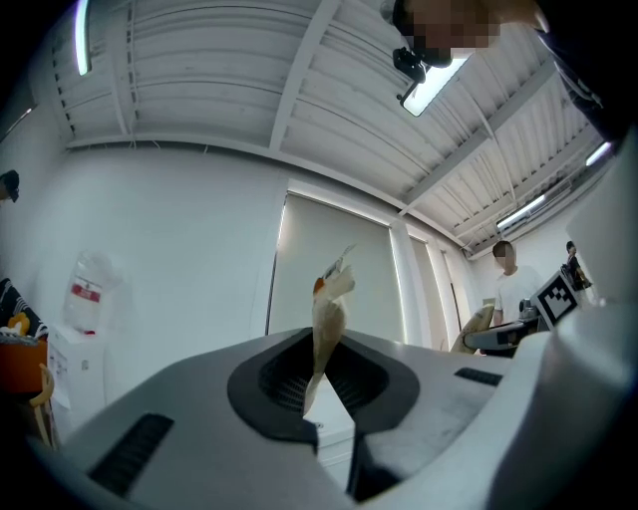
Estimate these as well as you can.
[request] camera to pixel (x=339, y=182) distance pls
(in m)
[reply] Estimated at 1.909 m.
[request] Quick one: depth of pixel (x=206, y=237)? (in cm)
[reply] Around 100.3 cm.
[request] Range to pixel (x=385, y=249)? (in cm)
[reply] About 201.8 cm.
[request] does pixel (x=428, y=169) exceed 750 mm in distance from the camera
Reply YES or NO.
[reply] YES
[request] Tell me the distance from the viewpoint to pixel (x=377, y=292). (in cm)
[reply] The depth is 164.5 cm.
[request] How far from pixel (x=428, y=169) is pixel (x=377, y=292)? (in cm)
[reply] 185.1 cm
